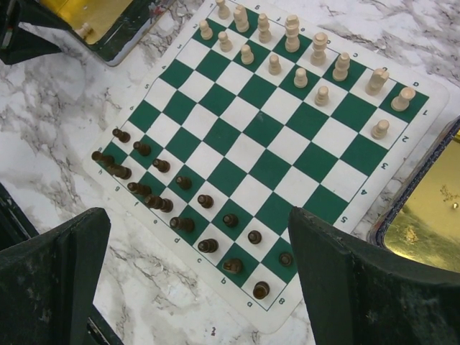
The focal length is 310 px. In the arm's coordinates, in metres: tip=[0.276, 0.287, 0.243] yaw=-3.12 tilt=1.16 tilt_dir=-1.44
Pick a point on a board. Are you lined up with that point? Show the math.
Board: pixel (275, 136)
Spot straight below the gripper: (253, 241)
Offset right in the image ≈ 0.033 m
Offset up in the image ≈ 0.123 m
Image right, in the arm's axes = (cos(yaw), sin(yaw)) = (cos(-3.12), sin(-3.12)) = (-1.000, -0.022)
Image up, in the arm's axes = (-sin(yaw), cos(yaw)) = (0.022, -1.000)
Move = offset right × image right + offset up × image up = 0.033 × (-1.000, -0.022) + 0.123 × (0.022, -1.000) = (-0.030, -0.124) m
New position = tip + move = (0.276, 0.287) + (-0.030, -0.124) = (0.246, 0.163) m
Length of the move = √((-0.030)² + (-0.124)²) = 0.128 m
Lined up (within 0.02 m)? 0.128 ≥ 0.02, so no
